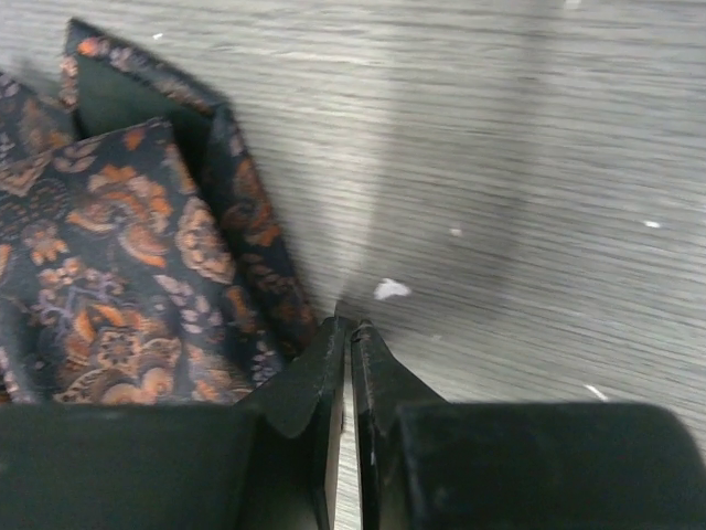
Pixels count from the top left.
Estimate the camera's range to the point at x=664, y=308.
~11.4 centimetres
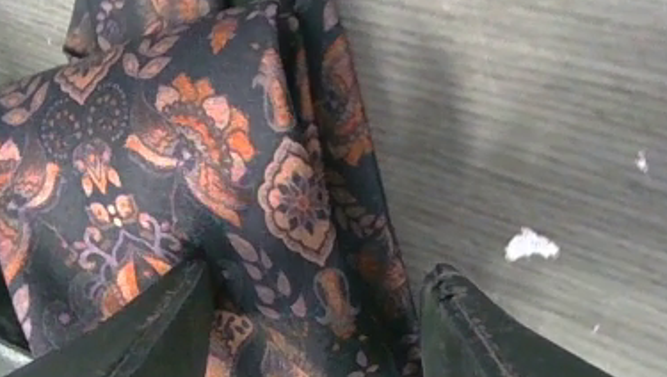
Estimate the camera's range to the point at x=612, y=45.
~12.7 centimetres
